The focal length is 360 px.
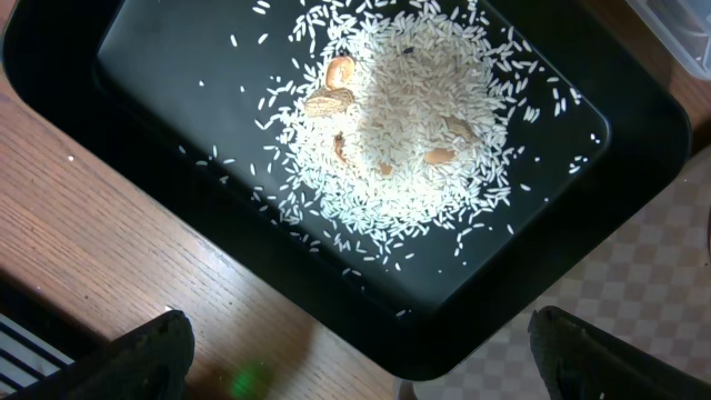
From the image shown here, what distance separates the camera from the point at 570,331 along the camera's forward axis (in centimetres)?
7.9

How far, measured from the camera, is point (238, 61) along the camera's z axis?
19.3cm

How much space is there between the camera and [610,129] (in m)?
0.19

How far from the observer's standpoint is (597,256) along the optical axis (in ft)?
0.70

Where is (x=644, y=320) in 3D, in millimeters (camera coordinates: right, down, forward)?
(179, 75, 223)

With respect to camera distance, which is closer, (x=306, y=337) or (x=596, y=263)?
(x=596, y=263)

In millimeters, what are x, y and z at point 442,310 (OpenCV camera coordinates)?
(53, 69, 227)

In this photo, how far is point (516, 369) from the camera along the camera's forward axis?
0.24m

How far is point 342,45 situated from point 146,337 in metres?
0.16

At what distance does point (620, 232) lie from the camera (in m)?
0.21

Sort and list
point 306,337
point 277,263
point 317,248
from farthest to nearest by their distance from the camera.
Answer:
point 306,337 → point 317,248 → point 277,263

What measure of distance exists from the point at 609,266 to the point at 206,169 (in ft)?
0.81

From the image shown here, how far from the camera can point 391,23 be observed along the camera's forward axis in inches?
7.16

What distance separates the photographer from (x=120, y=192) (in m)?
0.22

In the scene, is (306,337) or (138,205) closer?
(138,205)

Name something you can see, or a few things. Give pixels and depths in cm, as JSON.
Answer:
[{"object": "black tray", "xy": [167, 67], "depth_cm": 19.7}]

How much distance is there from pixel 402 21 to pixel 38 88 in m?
0.18

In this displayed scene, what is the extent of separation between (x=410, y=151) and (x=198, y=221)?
116 millimetres
